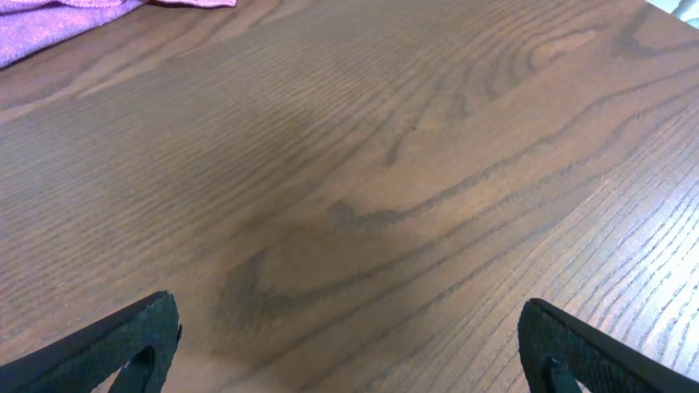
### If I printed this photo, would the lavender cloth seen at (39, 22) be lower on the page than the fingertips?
no

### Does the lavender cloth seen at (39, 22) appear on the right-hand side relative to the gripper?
no

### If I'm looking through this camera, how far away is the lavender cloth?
0.27 metres

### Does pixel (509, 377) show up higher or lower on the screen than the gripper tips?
lower

